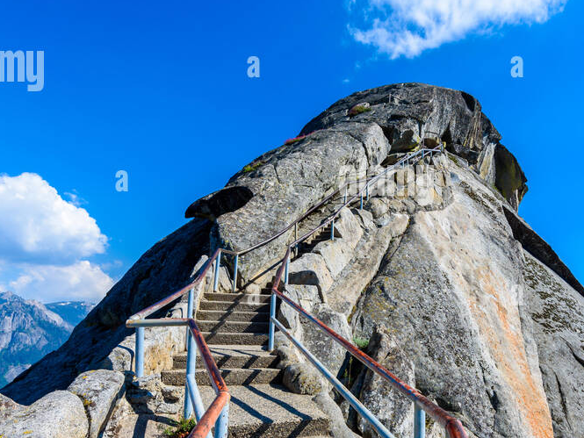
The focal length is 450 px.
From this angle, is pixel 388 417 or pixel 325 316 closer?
pixel 388 417

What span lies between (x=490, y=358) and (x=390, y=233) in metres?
5.26

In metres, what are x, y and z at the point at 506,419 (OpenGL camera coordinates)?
(4.88, -4.59, -9.56)

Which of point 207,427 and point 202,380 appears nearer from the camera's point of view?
point 207,427

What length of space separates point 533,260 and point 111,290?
670 inches

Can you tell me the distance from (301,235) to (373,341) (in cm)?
656

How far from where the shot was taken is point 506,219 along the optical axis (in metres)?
19.0

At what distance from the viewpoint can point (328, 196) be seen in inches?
674

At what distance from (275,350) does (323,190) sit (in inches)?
366

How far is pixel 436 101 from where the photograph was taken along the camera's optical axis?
24.7 m

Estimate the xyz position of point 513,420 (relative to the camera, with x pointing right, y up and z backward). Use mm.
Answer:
(5090, -4659, -9633)

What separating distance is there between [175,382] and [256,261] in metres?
6.34

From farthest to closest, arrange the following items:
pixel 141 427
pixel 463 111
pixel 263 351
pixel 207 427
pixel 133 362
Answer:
1. pixel 463 111
2. pixel 263 351
3. pixel 133 362
4. pixel 141 427
5. pixel 207 427

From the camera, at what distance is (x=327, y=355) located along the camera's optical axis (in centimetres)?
913

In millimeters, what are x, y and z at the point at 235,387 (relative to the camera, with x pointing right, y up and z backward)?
(-831, -2680, -7538)

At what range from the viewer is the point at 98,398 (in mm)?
5709

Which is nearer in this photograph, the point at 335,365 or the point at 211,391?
the point at 211,391

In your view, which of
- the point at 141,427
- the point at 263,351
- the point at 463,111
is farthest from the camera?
the point at 463,111

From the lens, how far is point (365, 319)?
1146cm

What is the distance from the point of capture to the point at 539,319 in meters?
14.6

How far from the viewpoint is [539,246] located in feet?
61.5

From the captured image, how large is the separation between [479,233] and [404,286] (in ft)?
19.9

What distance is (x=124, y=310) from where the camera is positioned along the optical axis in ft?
56.7
